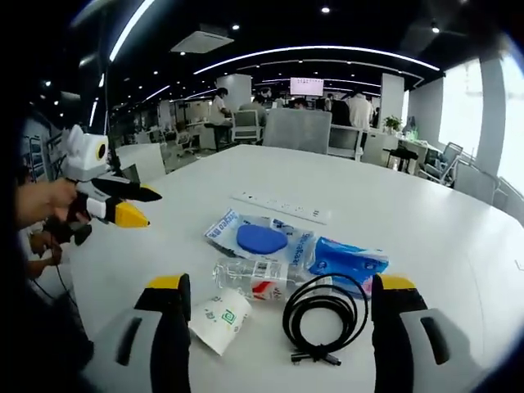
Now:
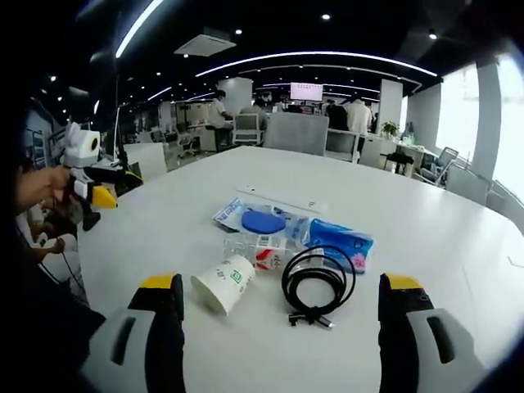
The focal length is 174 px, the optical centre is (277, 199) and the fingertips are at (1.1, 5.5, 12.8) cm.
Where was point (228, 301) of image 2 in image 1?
[220, 344]
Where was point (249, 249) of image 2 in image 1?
[243, 279]
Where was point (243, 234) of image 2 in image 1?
[237, 258]
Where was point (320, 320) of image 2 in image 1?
[326, 358]
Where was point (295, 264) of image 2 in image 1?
[298, 296]
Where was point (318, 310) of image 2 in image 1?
[324, 348]
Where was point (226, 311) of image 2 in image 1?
[219, 353]
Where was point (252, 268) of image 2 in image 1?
[248, 304]
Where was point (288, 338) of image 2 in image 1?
[290, 377]
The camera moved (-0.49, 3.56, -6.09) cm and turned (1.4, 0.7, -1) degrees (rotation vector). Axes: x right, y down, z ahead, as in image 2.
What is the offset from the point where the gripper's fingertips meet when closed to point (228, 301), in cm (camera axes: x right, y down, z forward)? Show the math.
Match in image 1: (220, 344)
Lens distortion: too large to triangulate
Estimated depth ≈ 19.7 cm
Right of the camera ≈ -6.6 cm
Down from the camera ≈ 13.6 cm
From the fingertips = (right, down, depth) − fingertips = (-6.6, 13.6, 19.7) − (1.1, 5.5, 12.8) = (-7.7, 8.1, 6.9) cm
Between the fingers? no
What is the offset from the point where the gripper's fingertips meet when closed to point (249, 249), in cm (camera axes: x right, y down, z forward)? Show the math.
Match in image 1: (243, 279)
Lens distortion: too large to triangulate
Estimated depth ≈ 28.3 cm
Right of the camera ≈ -4.8 cm
Down from the camera ≈ 8.4 cm
From the fingertips = (right, down, depth) − fingertips = (-4.8, 8.4, 28.3) − (1.1, 5.5, 12.8) = (-5.9, 2.9, 15.5) cm
Between the fingers? no
